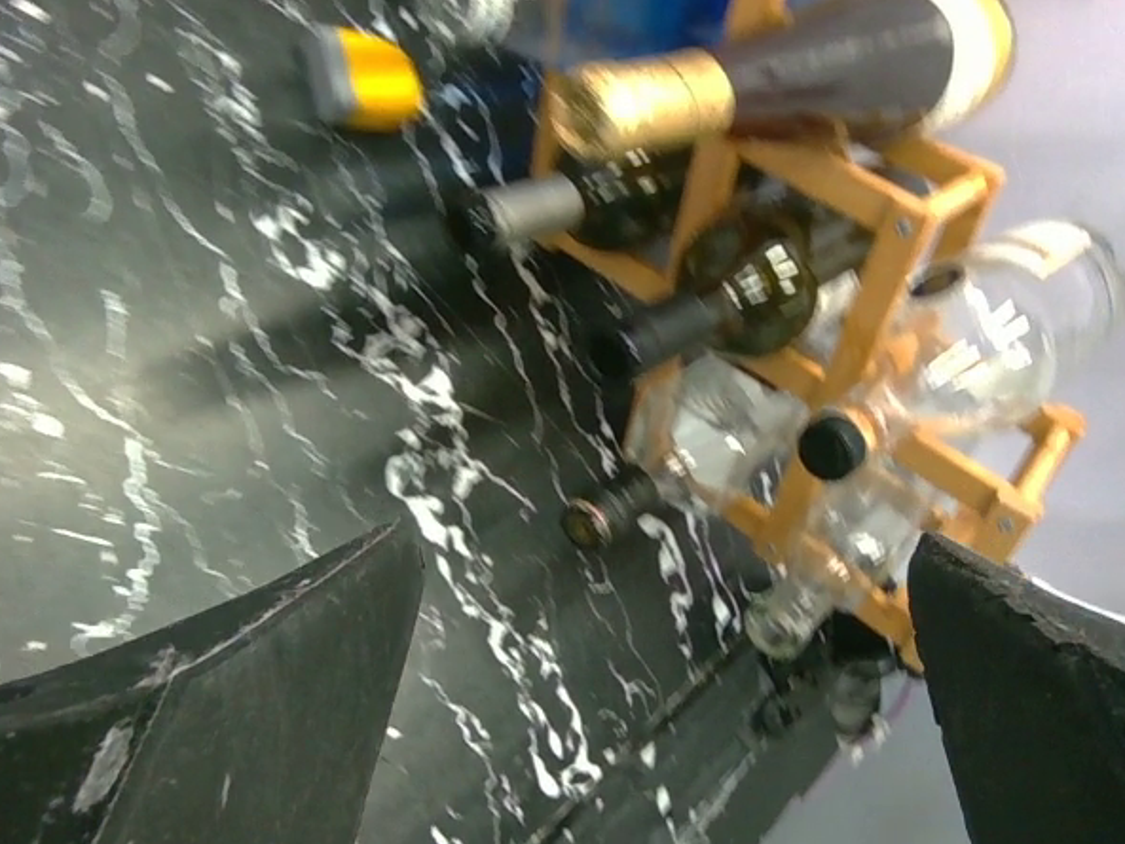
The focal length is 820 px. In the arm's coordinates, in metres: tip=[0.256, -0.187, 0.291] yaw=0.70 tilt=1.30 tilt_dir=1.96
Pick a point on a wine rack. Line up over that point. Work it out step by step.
Wine rack: at (922, 222)
Going straight down, the gripper lands at: (155, 599)
Gap right in the image ~ 0.207 m
Gap up in the image ~ 0.165 m
Image right, in the arm's axes = (cos(yaw), sin(yaw)) = (cos(0.70), sin(0.70)) = (0.765, 0.644)
Image up, in the arm's axes = (-sin(yaw), cos(yaw)) = (-0.644, 0.765)
Move = gap right * image right + gap up * image up = 0.207 * (0.765, 0.644) + 0.165 * (-0.644, 0.765) = (0.052, 0.260) m
Target = tip + move = (0.256, -0.187) + (0.052, 0.260) = (0.308, 0.073) m
Length of the move = sqrt(0.052**2 + 0.260**2) = 0.265 m
Lined up before moving (within 0.02 m)? 0.265 >= 0.02, so no
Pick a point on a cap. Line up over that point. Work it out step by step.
Cap: at (833, 444)
Going straight down, the gripper lands at: (155, 599)
Gap right in the image ~ 0.169 m
Gap up in the image ~ 0.061 m
Image right, in the arm's axes = (cos(yaw), sin(yaw)) = (cos(0.70), sin(0.70)) = (0.765, 0.644)
Image up, in the arm's axes = (-sin(yaw), cos(yaw)) = (-0.644, 0.765)
Move = gap right * image right + gap up * image up = 0.169 * (0.765, 0.644) + 0.061 * (-0.644, 0.765) = (0.090, 0.156) m
Target = tip + move = (0.256, -0.187) + (0.090, 0.156) = (0.346, -0.031) m
Length of the move = sqrt(0.090**2 + 0.156**2) = 0.180 m
Lined up before moving (within 0.02 m)? 0.180 >= 0.02, so no
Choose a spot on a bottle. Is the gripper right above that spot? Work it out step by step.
Bottle: at (883, 65)
Going straight down, the gripper lands at: (155, 599)
Gap right in the image ~ 0.172 m
Gap up in the image ~ 0.225 m
Image right, in the arm's axes = (cos(yaw), sin(yaw)) = (cos(0.70), sin(0.70)) = (0.765, 0.644)
Image up, in the arm's axes = (-sin(yaw), cos(yaw)) = (-0.644, 0.765)
Move = gap right * image right + gap up * image up = 0.172 * (0.765, 0.644) + 0.225 * (-0.644, 0.765) = (-0.013, 0.283) m
Target = tip + move = (0.256, -0.187) + (-0.013, 0.283) = (0.243, 0.096) m
Length of the move = sqrt((-0.013)**2 + 0.283**2) = 0.283 m
Lined up (within 0.02 m)? 0.283 >= 0.02, so no
